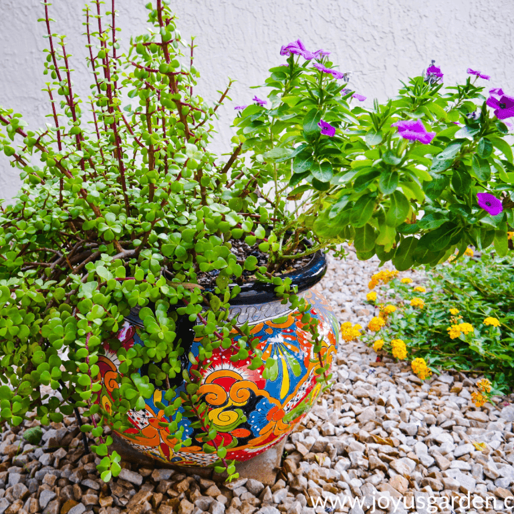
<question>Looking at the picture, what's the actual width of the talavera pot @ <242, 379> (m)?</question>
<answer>0.405</answer>
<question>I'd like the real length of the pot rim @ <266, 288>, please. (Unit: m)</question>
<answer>0.336</answer>
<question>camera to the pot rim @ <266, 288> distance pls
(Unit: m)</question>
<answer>0.818</answer>
